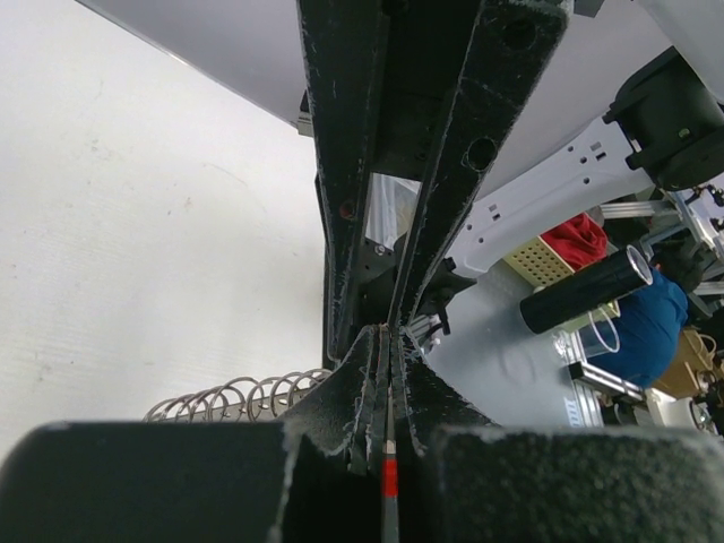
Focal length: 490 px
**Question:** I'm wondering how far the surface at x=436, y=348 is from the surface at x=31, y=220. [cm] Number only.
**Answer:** 46.3

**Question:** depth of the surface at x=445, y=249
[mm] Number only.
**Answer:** 158

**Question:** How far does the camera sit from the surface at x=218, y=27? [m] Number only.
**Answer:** 0.596

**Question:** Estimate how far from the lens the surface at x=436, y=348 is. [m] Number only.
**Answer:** 0.655

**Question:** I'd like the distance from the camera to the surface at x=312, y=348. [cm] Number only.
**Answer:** 52.5

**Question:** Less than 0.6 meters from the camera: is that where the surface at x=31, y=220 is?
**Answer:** yes

